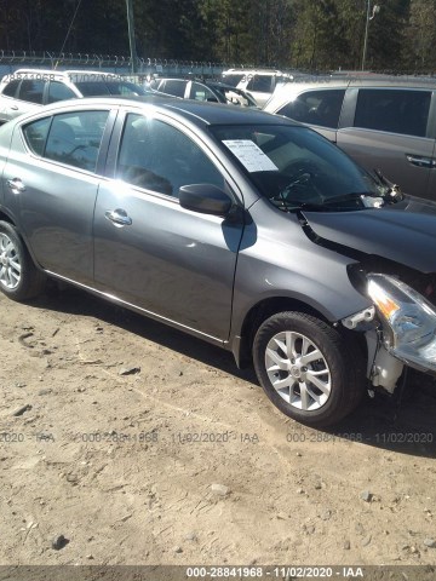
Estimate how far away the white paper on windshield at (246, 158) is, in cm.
386.1
